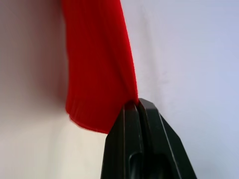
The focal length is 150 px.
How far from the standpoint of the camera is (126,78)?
88 mm

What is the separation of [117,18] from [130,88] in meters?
0.043

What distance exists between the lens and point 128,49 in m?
0.088

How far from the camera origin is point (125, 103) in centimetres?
8.2

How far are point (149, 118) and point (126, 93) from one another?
2.5cm

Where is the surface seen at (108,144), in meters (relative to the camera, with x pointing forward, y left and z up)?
(0.063, 0.005, -0.024)

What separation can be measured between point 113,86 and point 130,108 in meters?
0.027

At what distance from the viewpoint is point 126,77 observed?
8.9 centimetres

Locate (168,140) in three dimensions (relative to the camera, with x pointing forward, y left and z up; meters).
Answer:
(0.061, -0.021, -0.023)

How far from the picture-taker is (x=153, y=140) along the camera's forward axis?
61 millimetres

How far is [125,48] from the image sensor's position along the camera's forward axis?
8.8 centimetres

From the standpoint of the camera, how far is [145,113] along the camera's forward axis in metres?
0.072

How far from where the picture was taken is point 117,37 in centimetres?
8.9

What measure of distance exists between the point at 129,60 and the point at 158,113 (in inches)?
1.38

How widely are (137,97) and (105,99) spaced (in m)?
0.031

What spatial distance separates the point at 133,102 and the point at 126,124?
18 mm

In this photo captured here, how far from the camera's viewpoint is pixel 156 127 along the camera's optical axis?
65mm

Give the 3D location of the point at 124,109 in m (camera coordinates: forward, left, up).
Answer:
(0.077, -0.003, -0.011)
